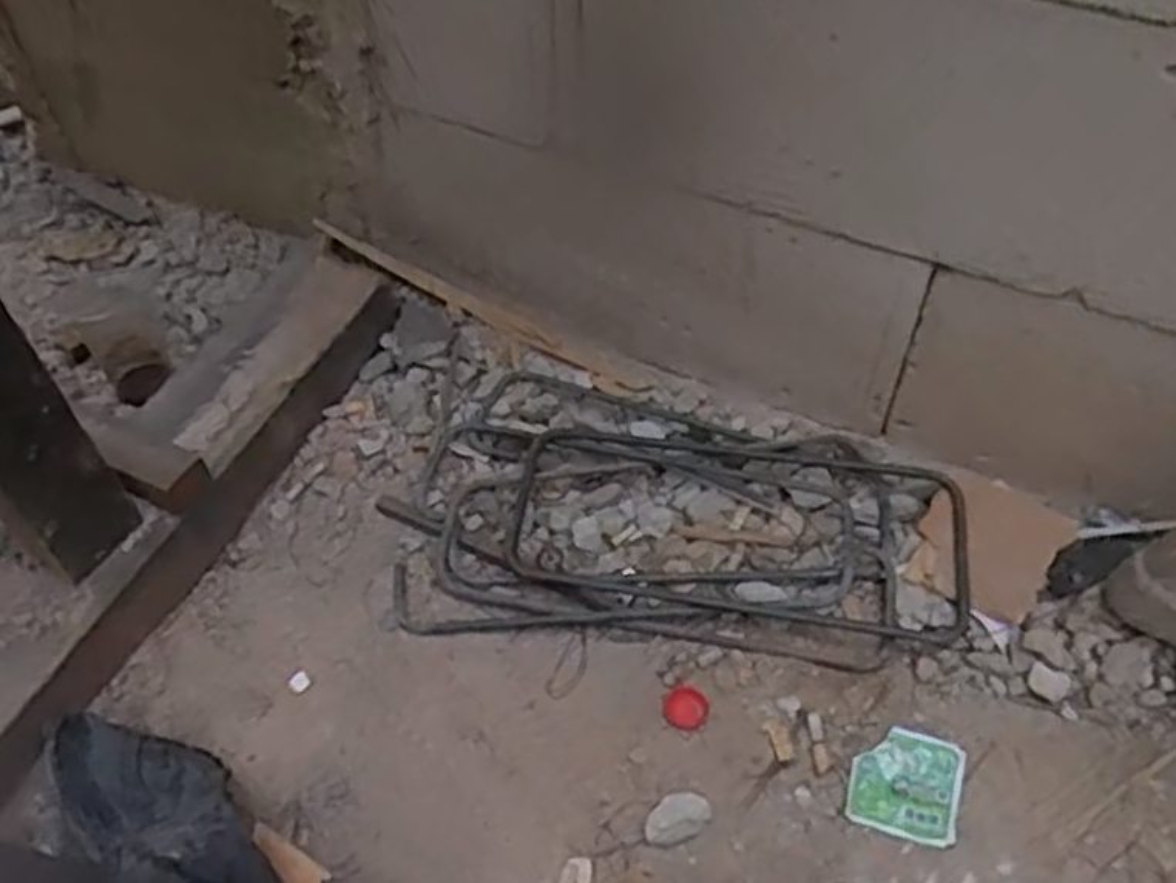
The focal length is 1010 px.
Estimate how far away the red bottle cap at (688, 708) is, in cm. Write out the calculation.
Edges: (662, 708), (709, 708)
Actual size ≈ 3.4 cm
Apparent size = 709 - 662 = 47 px
Distance = focal length * actual size / apparent size = 1010 * 3.4 / 47 = 73.1 cm
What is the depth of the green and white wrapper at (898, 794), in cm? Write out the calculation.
Edges: (848, 772), (960, 801)
Actual size ≈ 7.9 cm
Apparent size = sqrt((960 - 848)^2 + (801 - 772)^2) = 116 px
Distance = focal length * actual size / apparent size = 1010 * 7.9 / 116 = 68.8 cm
